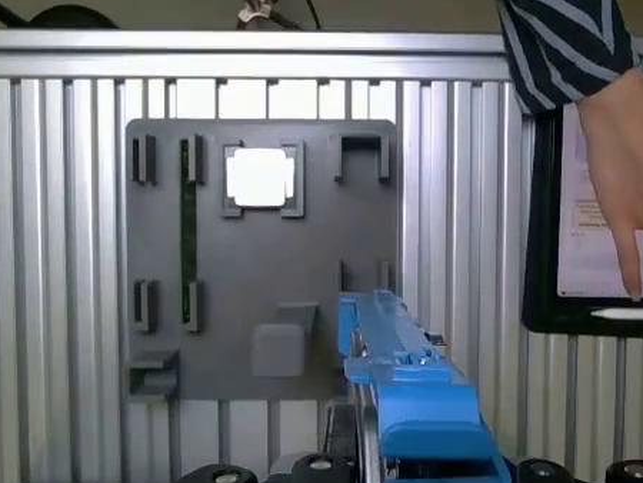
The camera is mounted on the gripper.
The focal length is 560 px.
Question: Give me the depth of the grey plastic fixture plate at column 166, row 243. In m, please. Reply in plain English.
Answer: Somewhere near 0.440 metres.

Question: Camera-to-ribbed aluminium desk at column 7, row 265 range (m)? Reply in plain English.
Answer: Around 0.452 metres.

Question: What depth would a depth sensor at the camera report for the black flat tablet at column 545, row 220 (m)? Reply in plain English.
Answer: Roughly 0.422 metres from the viewpoint.

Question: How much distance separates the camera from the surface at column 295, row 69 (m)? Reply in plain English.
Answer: Roughly 0.441 metres.

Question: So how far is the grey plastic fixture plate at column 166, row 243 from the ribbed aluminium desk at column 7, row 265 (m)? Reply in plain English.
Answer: Roughly 0.129 metres in a straight line.

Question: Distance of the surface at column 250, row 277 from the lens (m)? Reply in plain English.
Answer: I'd estimate 0.438 metres.

